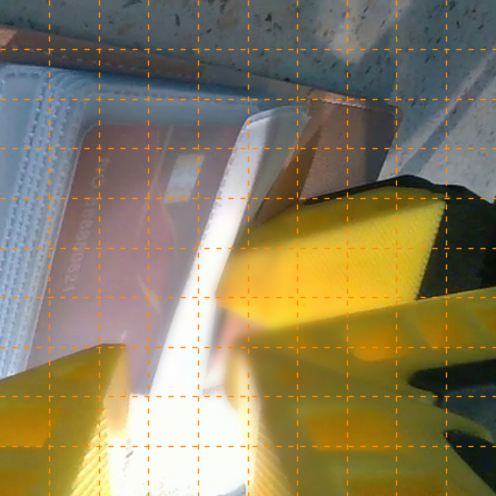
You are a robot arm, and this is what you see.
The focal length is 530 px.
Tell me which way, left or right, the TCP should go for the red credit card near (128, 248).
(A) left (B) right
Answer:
A
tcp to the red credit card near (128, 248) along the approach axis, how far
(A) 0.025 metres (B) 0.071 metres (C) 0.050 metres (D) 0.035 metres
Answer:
A
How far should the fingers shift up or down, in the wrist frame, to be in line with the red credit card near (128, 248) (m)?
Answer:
0.009 metres up
